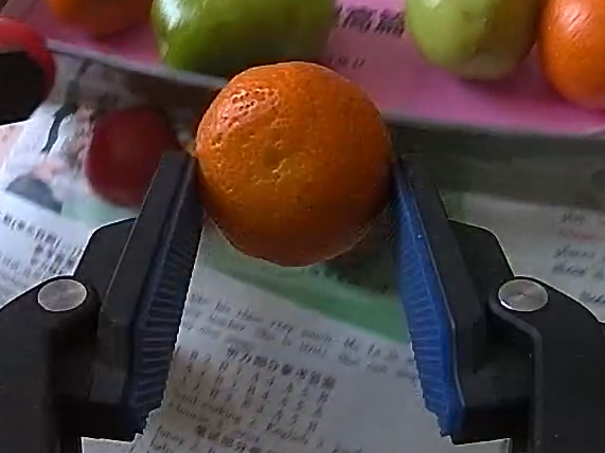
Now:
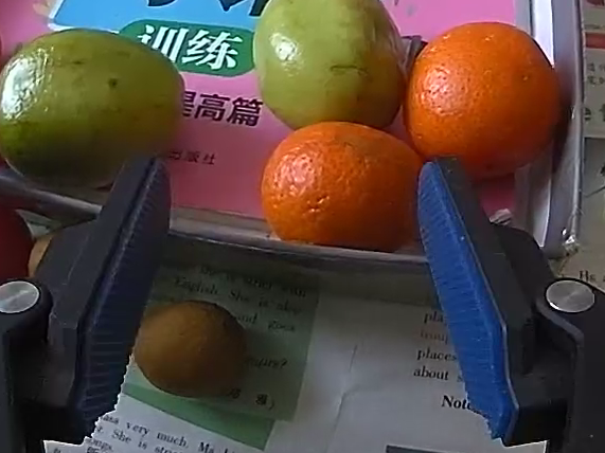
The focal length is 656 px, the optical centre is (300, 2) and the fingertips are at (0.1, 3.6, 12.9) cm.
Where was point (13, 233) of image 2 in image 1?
[161, 136]
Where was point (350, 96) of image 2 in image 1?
[488, 16]
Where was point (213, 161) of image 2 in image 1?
[363, 65]
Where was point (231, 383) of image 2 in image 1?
[379, 280]
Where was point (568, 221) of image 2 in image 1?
out of view
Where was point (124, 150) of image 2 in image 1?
[282, 52]
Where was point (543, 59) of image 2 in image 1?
out of view
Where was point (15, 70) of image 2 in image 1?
out of view
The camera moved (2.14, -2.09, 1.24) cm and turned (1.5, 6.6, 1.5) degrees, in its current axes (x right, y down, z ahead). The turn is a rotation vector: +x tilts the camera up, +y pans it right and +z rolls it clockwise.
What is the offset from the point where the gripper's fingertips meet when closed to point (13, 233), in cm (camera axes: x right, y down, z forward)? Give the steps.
Same point in image 1: (161, 136)
Lens distortion: too large to triangulate
Depth by eye ≈ 15.8 cm
Right of the camera ≈ -7.8 cm
Down from the camera ≈ 6.3 cm
From the fingertips = (right, down, depth) − fingertips = (-7.8, 6.3, 15.8) − (0.1, 3.6, 12.9) = (-7.9, 2.7, 2.9) cm
Would closing now pinch that exact spot? no
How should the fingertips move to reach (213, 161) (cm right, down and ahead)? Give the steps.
Same point in image 1: (363, 65)
Lens distortion: small
Without the rotation = (363, 65) rotated by (-1.5, -6.6, -1.5) degrees = (289, 81)
Shift in y = 81 − 161 = -80 px
Pixels from centre = 81 − 2 = 79 px
Depth = (focal length × move down − pixels from centre × move ahead) ÷ shift = (656 × (-2.09) − 79 × 1.24) ÷ (-80) = (-1371.04 − 97.96) ÷ (-80) = -1469 ÷ (-80) = 18.4 cm
Right of the camera ≈ -2.5 cm
Down from the camera ≈ 4.6 cm
From the fingertips = (right, down, depth) − fingertips = (-2.5, 4.6, 18.4) − (0.1, 3.6, 12.9) = (-2.6, 1.0, 5.5) cm
Would closing now pinch that exact spot? no
